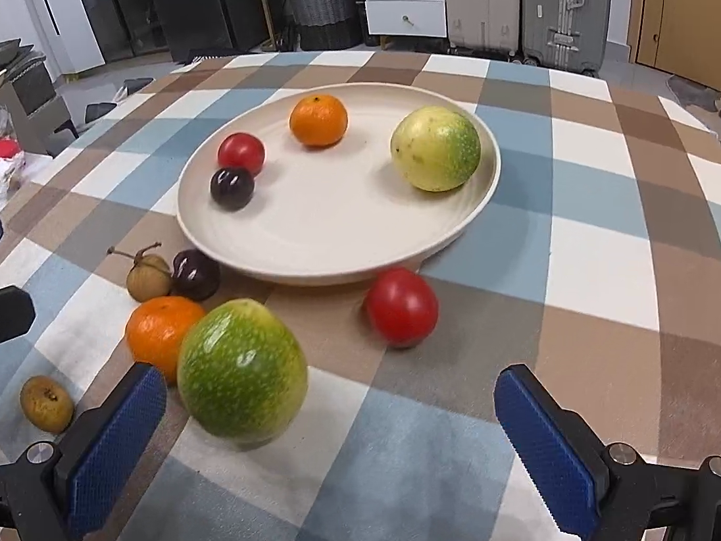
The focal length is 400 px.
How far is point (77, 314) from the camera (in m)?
0.231
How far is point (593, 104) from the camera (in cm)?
31.7
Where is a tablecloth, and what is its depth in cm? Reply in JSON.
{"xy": [607, 262], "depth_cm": 19.5}
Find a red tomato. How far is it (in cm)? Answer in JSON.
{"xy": [401, 305], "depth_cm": 17.0}
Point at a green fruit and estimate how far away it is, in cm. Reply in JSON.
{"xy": [243, 371], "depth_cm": 13.3}
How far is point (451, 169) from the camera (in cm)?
22.7
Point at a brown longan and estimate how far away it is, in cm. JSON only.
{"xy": [46, 402], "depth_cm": 15.8}
